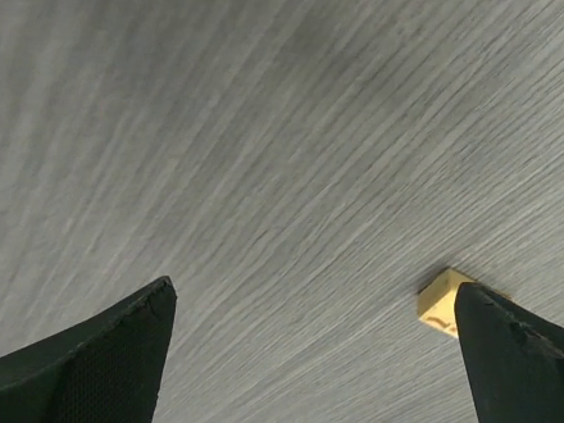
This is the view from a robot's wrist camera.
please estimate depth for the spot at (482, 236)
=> approx. 0.174 m
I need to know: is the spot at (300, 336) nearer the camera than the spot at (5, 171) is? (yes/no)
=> no
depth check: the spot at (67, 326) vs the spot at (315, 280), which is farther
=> the spot at (67, 326)
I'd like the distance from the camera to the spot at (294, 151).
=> approx. 0.168 m
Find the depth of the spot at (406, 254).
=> approx. 0.187 m
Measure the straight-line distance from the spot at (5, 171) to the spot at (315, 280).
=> approx. 0.126 m
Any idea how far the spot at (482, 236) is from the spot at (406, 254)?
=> approx. 0.029 m
